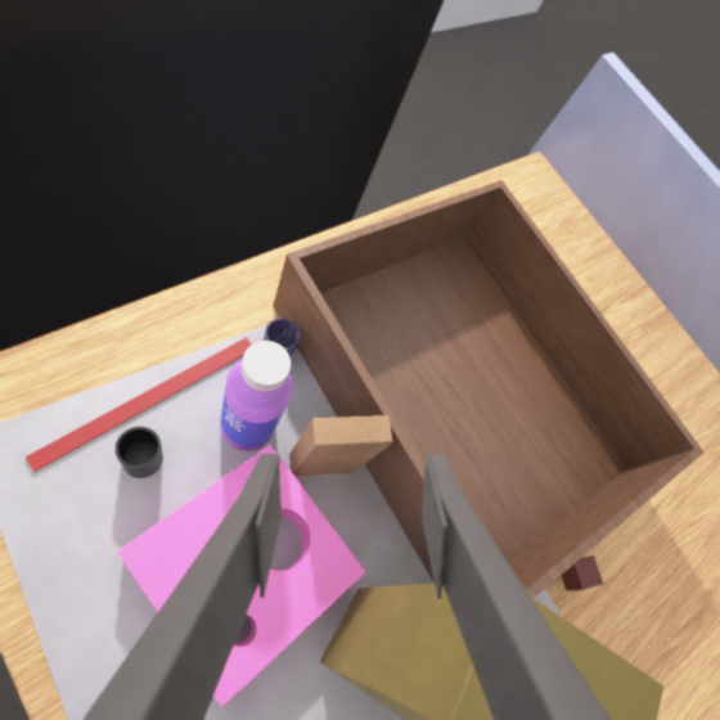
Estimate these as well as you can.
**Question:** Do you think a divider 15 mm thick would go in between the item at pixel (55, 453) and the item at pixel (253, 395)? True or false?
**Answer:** true

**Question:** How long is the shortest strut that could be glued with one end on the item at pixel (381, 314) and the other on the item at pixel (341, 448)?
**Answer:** roughly 4 mm

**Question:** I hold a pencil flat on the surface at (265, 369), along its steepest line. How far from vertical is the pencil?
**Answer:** roughly 90 degrees

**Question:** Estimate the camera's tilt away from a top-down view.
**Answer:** roughly 29 degrees

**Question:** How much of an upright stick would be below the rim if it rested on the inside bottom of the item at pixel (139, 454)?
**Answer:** roughly 36 mm

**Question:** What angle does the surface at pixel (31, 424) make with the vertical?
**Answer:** roughly 90 degrees

